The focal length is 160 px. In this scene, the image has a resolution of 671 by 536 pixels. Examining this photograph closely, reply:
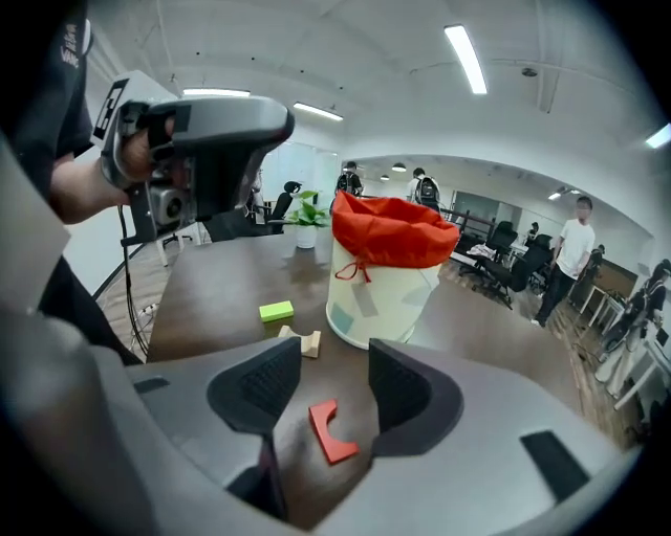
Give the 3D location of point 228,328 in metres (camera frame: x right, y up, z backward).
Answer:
(-0.190, -0.118, -0.240)

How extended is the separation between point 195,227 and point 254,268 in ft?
11.94

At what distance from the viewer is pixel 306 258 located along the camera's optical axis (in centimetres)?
55.6

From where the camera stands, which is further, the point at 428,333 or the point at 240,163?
the point at 428,333

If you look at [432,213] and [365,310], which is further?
[432,213]

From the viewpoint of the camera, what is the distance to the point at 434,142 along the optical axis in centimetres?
256.7

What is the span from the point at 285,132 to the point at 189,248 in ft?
2.40

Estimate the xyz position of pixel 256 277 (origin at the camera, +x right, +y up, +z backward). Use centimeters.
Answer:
(-21.2, -4.2, -40.3)

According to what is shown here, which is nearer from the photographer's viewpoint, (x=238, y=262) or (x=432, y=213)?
(x=432, y=213)

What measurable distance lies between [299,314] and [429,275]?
239 mm

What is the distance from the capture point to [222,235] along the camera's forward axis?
91.5 cm

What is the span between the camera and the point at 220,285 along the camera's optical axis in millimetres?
348

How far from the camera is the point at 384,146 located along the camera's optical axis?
353.2 cm

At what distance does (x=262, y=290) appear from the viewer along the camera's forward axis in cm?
35.6

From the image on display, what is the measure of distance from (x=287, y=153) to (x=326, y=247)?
4.44 meters

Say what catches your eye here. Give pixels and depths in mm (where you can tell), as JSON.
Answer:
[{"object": "dark wood desk", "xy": [210, 273], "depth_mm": 388}, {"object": "flat red notched block", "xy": [328, 447]}]

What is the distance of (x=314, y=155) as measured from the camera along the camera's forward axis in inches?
165.14

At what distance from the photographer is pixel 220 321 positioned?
24.8cm
